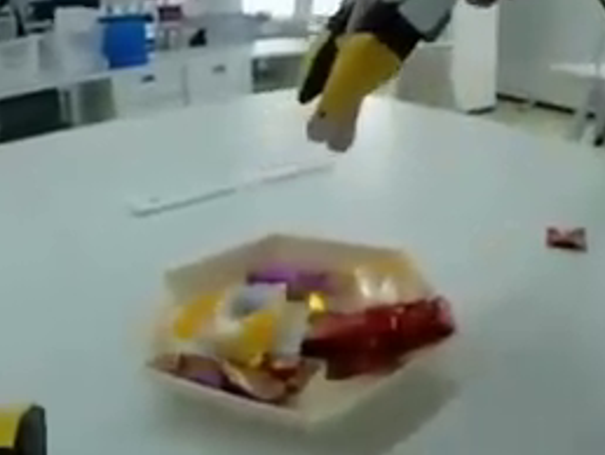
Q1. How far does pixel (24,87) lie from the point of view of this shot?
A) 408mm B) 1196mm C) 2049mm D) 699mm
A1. C

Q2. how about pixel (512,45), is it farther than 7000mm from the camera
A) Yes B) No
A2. B

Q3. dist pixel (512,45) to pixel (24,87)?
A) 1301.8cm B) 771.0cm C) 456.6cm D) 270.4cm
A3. C

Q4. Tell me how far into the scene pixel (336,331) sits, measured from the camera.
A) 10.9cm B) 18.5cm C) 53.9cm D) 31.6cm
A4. D

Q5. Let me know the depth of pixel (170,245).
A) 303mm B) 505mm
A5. B

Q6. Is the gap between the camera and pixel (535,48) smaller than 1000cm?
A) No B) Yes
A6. B

